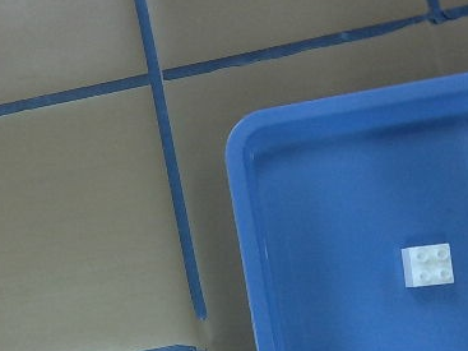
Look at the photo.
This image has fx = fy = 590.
In the picture, would the block at pixel [426, 264] be moved right or left to get to the blue tray at pixel [350, 179]? Return JSON. Answer: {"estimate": "left"}
Does the width of the block at pixel [426, 264] fall short of 6 centimeters? Return JSON. Answer: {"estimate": true}
with the blue tray at pixel [350, 179] as reference, is the block at pixel [426, 264] up or down in the image
Return JSON. Answer: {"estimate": "down"}
